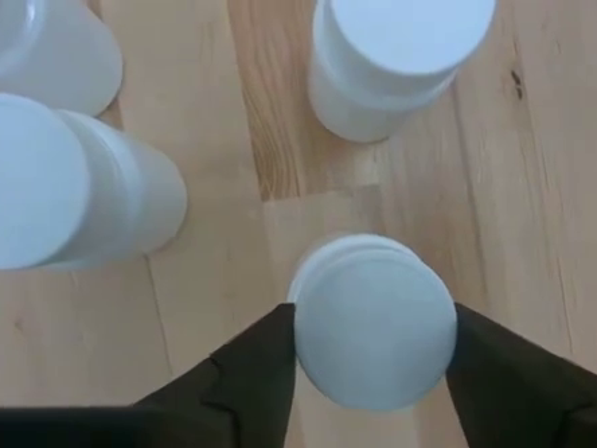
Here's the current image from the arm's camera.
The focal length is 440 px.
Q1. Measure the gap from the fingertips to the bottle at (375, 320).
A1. 1.2 cm, roughly.

